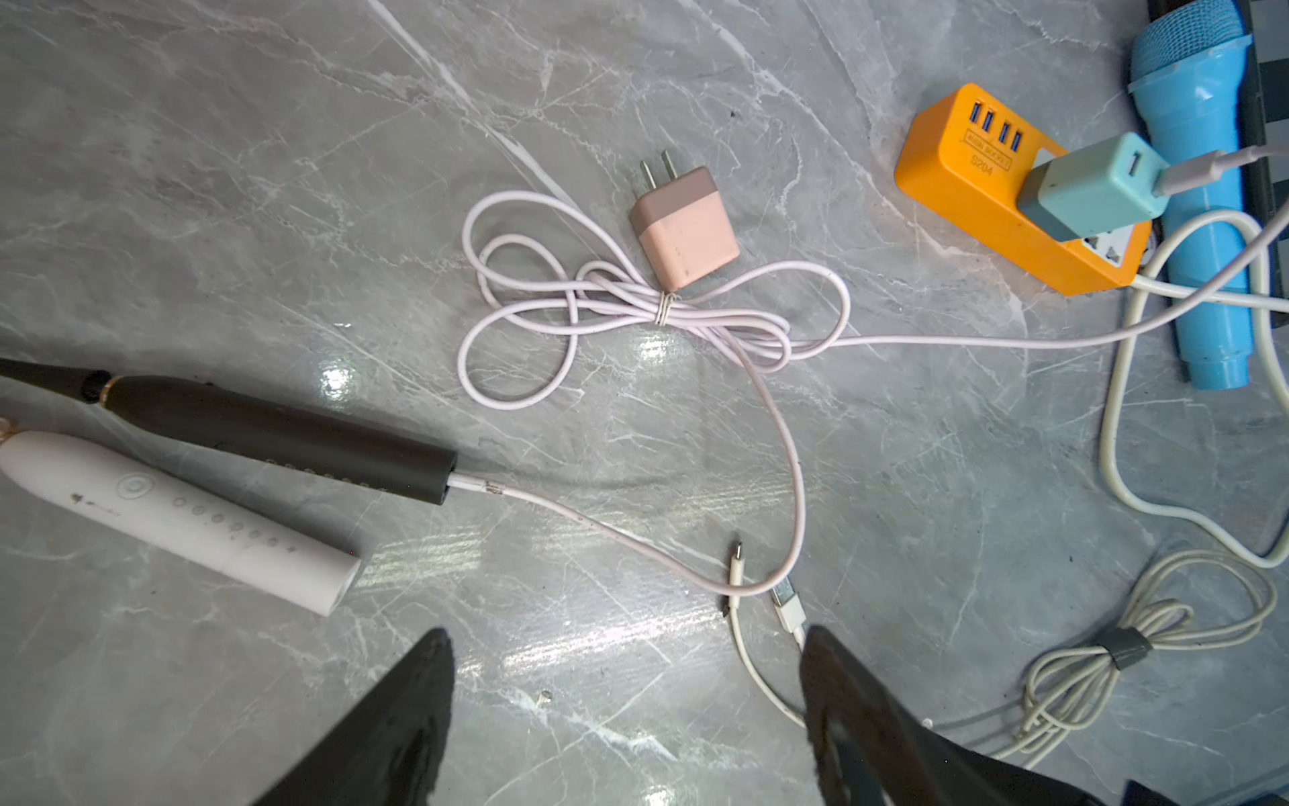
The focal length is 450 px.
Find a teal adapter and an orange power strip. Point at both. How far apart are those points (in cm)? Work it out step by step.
Teal adapter: at (1085, 194), depth ≈ 22.9 cm
Orange power strip: at (973, 149), depth ≈ 25.1 cm
Offset in the image plane ≈ 5.2 cm
Depth offset = 25.1 − 22.9 = 2.2 cm
Total distance = √(offset in the image plane² + depth offset²) = √(5.2² + 2.2²) = 5.6 cm
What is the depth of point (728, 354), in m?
0.24
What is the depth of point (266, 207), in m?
0.21
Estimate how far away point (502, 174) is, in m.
0.23
